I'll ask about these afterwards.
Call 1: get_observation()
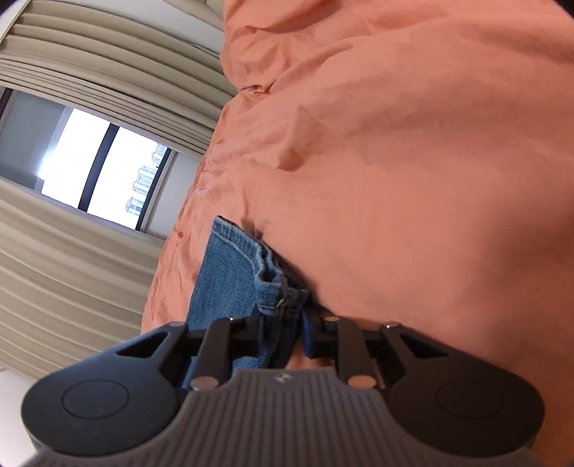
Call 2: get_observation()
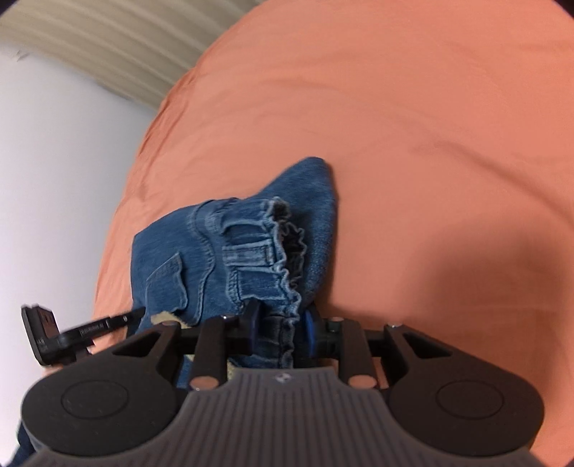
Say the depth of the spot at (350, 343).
78 millimetres
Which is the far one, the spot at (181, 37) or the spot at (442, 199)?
the spot at (181, 37)
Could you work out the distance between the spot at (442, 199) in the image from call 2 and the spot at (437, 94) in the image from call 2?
72 millimetres
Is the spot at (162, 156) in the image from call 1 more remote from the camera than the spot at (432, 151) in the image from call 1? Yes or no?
yes
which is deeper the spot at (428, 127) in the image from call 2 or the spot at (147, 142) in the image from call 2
the spot at (147, 142) in the image from call 2
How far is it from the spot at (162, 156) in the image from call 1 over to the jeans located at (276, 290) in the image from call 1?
1511 millimetres
